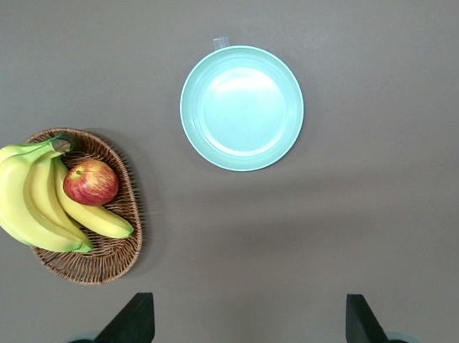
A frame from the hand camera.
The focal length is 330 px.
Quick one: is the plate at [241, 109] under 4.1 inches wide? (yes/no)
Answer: No.
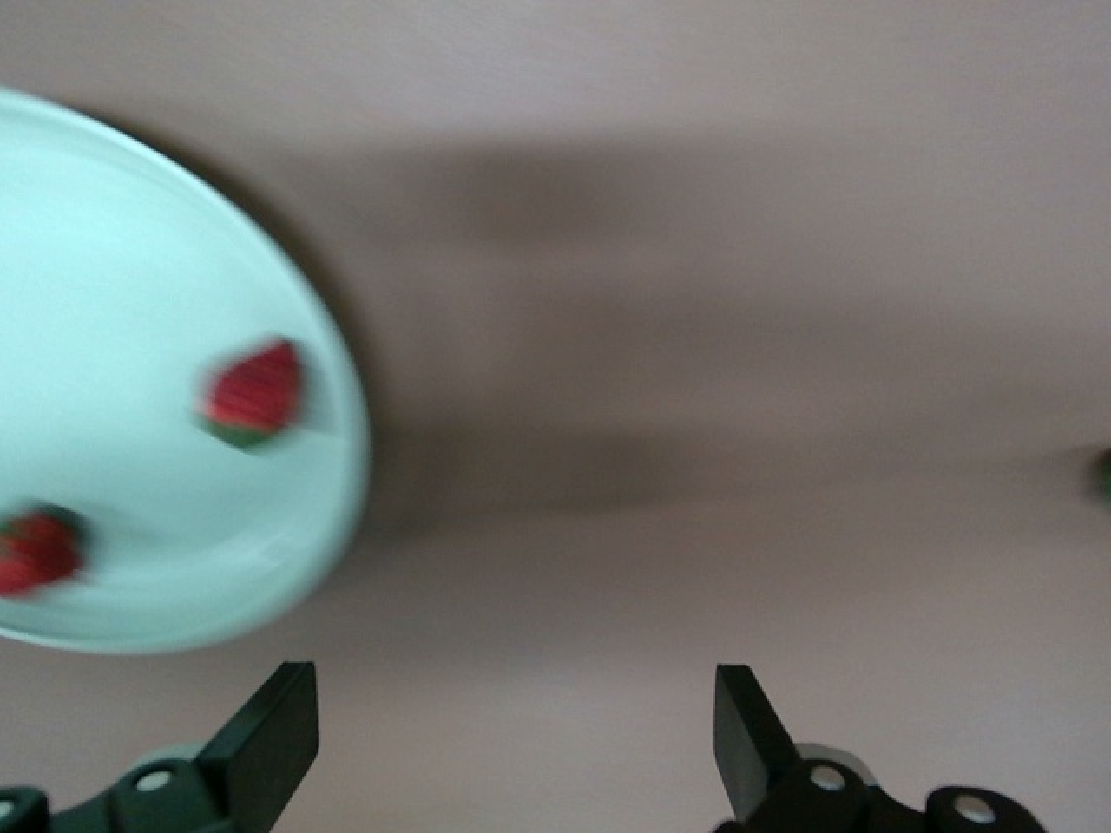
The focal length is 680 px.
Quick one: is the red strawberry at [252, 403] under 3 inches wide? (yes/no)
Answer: Yes.
